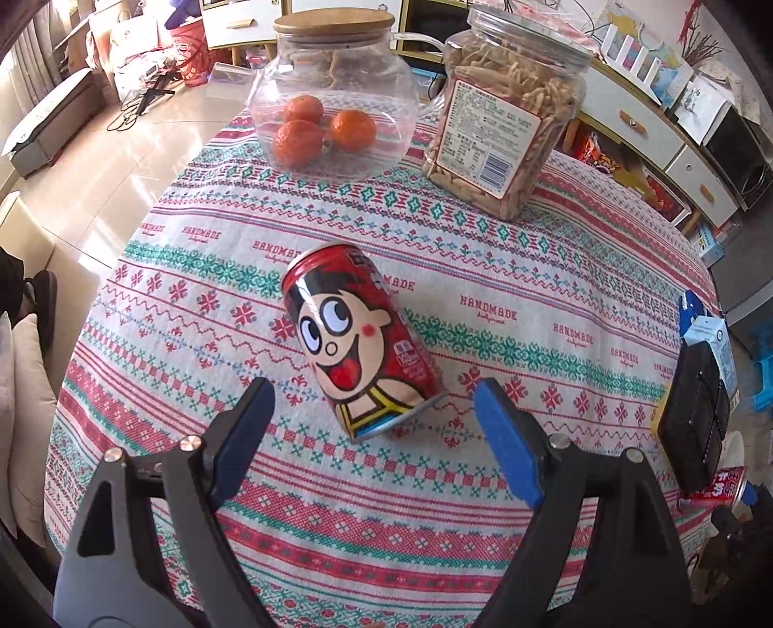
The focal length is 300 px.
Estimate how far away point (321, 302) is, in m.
0.123
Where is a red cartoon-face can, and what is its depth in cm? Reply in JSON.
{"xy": [360, 338], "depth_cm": 11.5}
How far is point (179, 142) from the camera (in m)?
0.824
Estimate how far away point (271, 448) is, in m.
0.137
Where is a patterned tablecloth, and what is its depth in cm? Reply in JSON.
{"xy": [556, 271], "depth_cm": 19.2}
